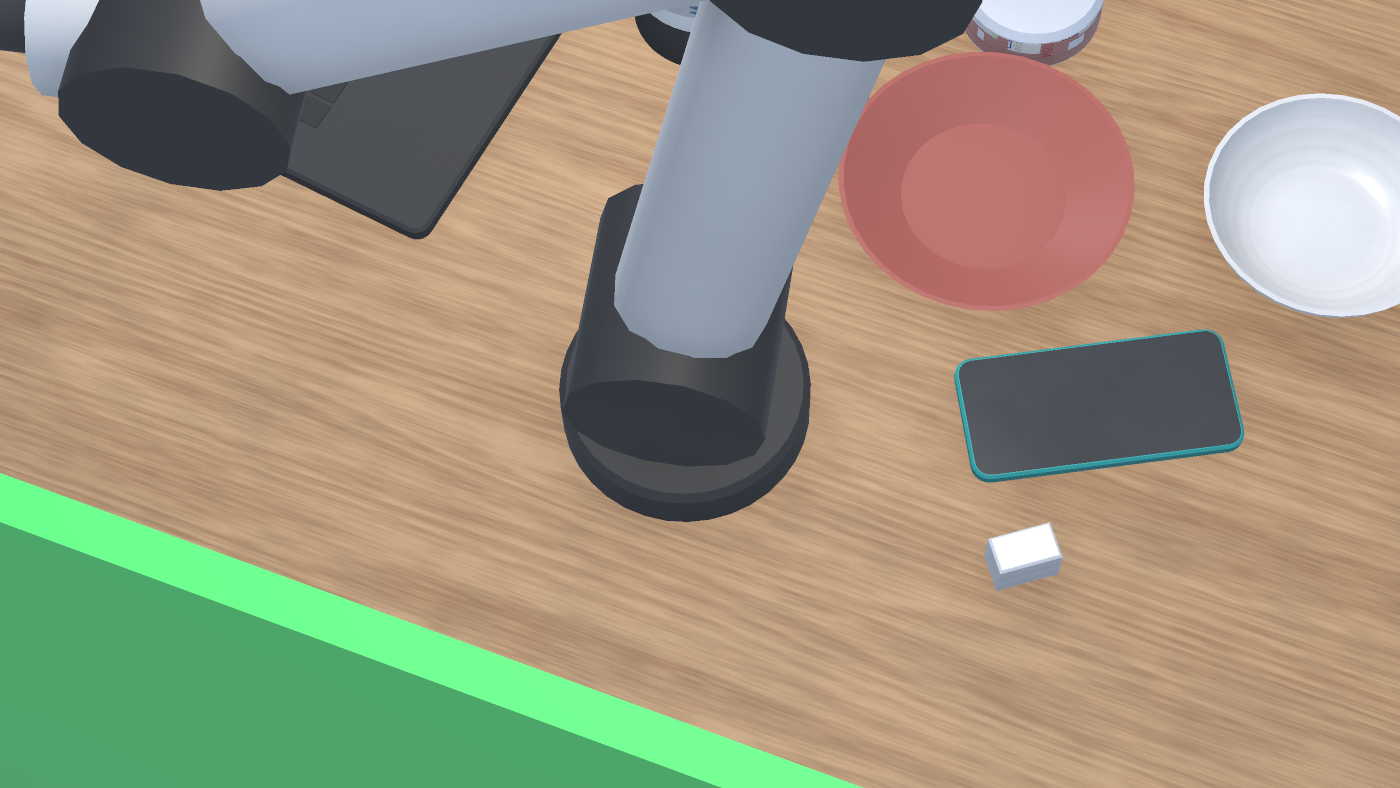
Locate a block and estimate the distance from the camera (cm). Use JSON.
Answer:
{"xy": [1023, 556], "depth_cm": 141.8}

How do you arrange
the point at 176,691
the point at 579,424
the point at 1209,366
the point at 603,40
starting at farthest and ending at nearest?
the point at 603,40 > the point at 1209,366 > the point at 579,424 > the point at 176,691

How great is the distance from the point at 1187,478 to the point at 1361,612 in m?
0.118

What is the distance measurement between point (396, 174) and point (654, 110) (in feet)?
0.514

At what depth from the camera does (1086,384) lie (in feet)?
4.858

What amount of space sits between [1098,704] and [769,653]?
0.580 ft

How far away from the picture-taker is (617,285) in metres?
1.342

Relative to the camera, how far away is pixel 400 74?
1.568m

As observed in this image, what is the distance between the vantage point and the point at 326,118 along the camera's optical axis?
61.29 inches

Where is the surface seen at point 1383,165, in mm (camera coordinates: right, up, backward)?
(393, 131, -1529)

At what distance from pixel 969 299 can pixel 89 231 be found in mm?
509

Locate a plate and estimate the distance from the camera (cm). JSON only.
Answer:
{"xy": [986, 181], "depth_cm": 154.0}

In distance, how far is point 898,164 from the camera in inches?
60.74

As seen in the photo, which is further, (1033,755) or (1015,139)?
(1015,139)

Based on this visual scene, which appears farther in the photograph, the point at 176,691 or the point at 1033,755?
the point at 1033,755

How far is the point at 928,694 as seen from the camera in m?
1.417

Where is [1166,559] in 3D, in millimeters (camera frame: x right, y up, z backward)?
(253, -90, -1446)

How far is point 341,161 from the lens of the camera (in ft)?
5.068

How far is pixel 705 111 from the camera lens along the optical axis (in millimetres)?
1126
